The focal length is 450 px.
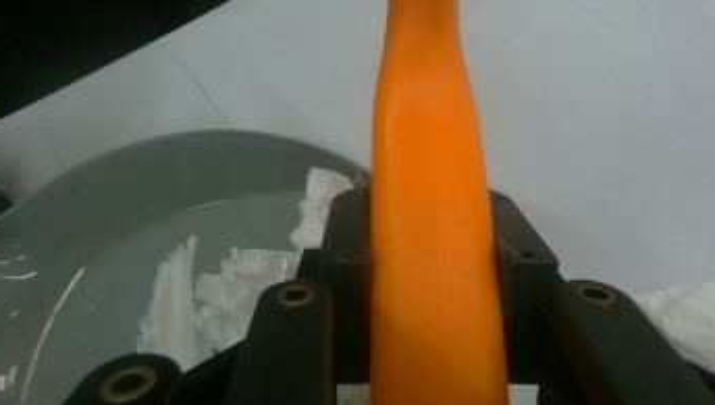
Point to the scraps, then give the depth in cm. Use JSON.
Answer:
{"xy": [219, 287], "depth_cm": 19.1}

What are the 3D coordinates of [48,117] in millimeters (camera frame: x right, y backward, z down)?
(-201, -302, -56)

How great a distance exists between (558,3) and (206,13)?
0.798 feet

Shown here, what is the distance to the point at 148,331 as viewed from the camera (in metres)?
0.188

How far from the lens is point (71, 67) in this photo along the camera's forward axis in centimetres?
33.4

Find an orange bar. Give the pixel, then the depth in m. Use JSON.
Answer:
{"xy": [433, 262], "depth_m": 0.081}

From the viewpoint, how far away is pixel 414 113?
9.7 cm

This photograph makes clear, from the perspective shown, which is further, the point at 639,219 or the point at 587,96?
the point at 587,96

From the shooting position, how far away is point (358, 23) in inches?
11.18

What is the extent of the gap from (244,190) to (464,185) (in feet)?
0.479

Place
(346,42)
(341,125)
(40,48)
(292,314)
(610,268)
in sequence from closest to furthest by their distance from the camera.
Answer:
(292,314) < (610,268) < (341,125) < (346,42) < (40,48)

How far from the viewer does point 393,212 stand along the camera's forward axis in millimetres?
87

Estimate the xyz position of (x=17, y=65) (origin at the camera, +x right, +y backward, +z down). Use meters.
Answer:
(-0.239, -0.326, -0.097)

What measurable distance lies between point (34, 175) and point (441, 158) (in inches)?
10.63

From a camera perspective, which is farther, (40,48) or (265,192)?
(40,48)

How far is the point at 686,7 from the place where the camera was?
224 mm

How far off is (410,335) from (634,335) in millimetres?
33

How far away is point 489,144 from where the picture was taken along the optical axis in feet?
0.666

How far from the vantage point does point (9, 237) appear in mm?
195

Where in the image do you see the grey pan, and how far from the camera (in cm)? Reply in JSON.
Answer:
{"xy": [63, 262], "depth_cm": 20.9}
